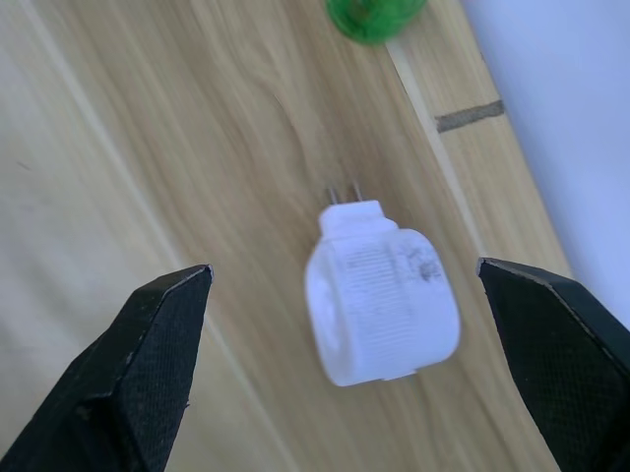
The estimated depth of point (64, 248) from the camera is 17.7 centimetres.
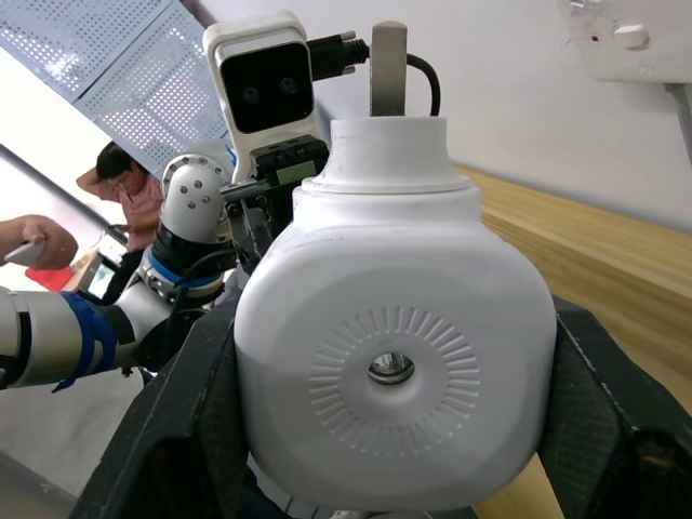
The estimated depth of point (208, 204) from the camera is 30.5 centimetres.
